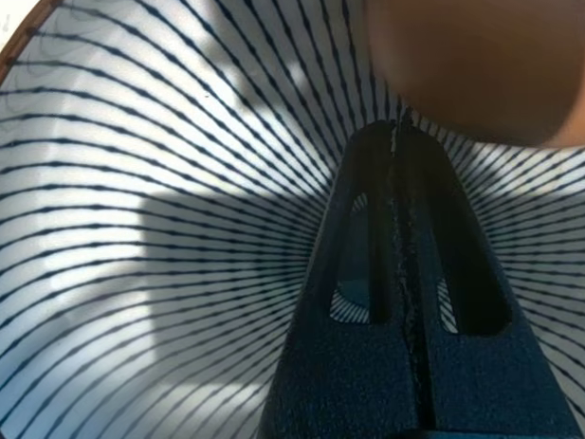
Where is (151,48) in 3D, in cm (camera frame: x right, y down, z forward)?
(-2.8, -3.4, 12.0)

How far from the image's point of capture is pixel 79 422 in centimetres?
14.5

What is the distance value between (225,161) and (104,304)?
4.4 cm

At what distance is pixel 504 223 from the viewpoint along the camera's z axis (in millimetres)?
148

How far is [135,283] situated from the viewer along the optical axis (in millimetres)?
146

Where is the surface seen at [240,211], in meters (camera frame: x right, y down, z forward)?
(-0.012, -0.002, 0.142)

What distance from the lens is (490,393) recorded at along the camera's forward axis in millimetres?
79

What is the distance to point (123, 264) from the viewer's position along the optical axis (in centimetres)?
14.3

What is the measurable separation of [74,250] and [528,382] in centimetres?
9.9

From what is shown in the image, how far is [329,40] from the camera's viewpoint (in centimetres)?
12.3

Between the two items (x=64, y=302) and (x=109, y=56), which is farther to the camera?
(x=64, y=302)

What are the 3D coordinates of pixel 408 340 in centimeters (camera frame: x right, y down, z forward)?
(1.6, 1.7, 8.6)

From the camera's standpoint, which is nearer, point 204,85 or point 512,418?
point 512,418

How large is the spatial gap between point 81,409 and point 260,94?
0.083 m

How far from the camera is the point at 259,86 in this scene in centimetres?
12.7

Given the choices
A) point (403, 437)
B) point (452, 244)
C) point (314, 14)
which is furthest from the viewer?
point (314, 14)

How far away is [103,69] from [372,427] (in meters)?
0.084

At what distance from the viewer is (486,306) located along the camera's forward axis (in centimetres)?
9.0

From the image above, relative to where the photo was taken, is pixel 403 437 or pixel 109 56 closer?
pixel 403 437

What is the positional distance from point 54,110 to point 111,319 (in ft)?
0.170

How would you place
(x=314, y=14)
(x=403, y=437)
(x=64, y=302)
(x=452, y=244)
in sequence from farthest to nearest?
(x=64, y=302) > (x=314, y=14) > (x=452, y=244) > (x=403, y=437)

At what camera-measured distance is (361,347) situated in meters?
0.085
